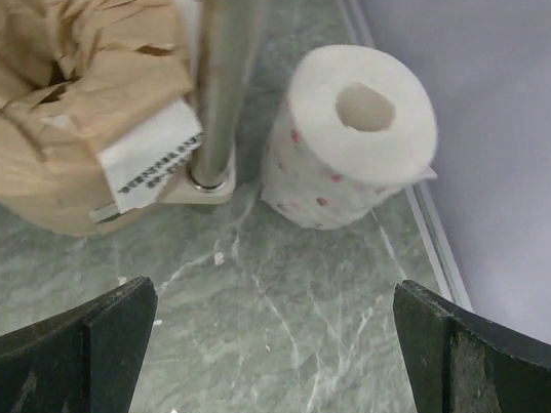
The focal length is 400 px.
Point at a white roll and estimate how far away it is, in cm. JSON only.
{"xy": [349, 137], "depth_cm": 26.5}
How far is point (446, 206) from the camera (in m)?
0.427
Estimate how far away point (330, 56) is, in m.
0.276
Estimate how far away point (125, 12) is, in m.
0.155
